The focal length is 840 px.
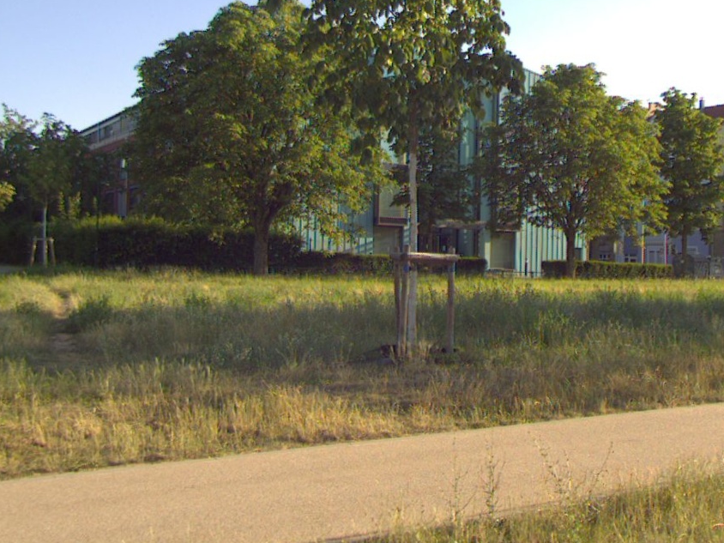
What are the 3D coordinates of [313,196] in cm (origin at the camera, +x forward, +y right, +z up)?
(3282, -183, 279)

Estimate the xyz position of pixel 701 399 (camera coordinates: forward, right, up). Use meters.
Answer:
(8.27, 3.38, -1.22)

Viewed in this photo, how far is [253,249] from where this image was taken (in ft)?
113

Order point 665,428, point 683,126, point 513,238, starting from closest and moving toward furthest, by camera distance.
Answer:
point 665,428 → point 683,126 → point 513,238

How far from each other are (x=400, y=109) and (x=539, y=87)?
1301 inches

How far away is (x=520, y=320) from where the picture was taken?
1061 centimetres

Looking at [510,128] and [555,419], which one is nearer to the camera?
[555,419]

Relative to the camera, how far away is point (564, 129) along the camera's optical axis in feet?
128

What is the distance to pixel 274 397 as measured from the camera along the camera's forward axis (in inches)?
273

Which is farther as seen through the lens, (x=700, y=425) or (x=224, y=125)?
(x=224, y=125)

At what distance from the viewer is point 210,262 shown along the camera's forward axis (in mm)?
39563

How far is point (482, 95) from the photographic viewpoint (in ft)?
30.2

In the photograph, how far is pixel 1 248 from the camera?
56.9 metres

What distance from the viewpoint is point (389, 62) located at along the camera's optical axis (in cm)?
759

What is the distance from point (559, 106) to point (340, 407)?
117 feet

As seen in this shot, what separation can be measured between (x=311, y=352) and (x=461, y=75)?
3291 mm

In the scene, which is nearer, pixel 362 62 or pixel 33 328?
pixel 362 62

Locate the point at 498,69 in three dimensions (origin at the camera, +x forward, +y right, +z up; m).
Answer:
(8.50, 1.40, 1.97)

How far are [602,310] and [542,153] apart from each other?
2623 cm

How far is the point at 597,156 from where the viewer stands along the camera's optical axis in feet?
127

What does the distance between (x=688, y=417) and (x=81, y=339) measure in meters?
7.48

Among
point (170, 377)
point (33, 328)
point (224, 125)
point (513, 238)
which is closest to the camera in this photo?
point (170, 377)

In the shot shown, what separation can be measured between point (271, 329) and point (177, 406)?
4942mm
